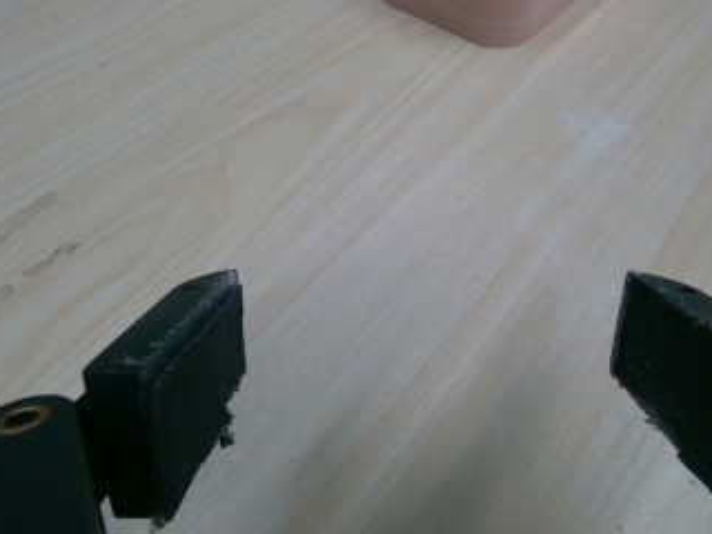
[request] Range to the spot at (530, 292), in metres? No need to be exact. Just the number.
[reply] 0.16
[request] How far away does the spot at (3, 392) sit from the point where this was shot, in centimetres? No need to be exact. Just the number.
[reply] 15
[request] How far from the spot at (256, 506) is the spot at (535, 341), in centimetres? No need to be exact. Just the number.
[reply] 9
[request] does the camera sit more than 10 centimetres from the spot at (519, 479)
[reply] yes
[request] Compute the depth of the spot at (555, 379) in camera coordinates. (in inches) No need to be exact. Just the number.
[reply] 6
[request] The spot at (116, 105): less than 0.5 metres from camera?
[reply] yes
